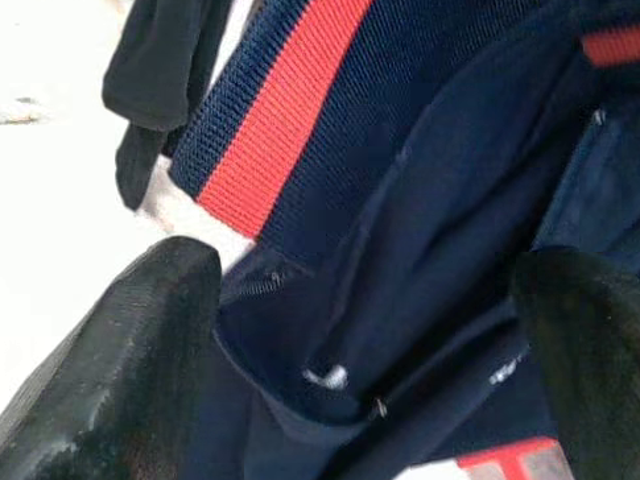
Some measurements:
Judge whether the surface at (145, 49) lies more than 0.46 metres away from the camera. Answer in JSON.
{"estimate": true}
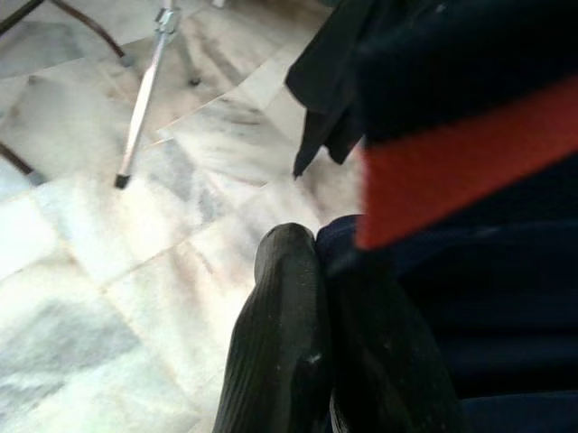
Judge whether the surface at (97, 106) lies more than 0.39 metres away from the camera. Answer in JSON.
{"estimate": true}
